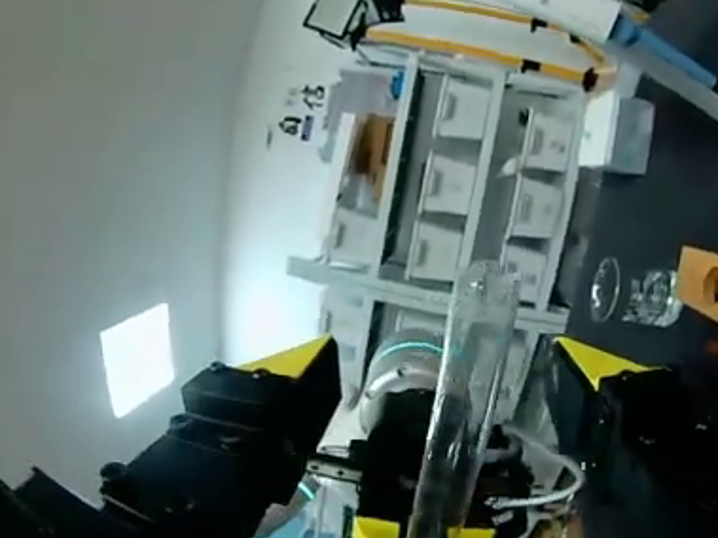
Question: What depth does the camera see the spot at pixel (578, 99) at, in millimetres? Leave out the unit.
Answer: 1585

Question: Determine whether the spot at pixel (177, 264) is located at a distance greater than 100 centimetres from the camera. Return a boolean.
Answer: True

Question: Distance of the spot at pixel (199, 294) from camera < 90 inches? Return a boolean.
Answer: False

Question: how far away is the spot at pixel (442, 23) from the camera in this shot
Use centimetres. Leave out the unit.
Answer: 199.4

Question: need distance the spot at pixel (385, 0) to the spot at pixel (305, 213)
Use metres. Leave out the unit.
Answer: 1.383

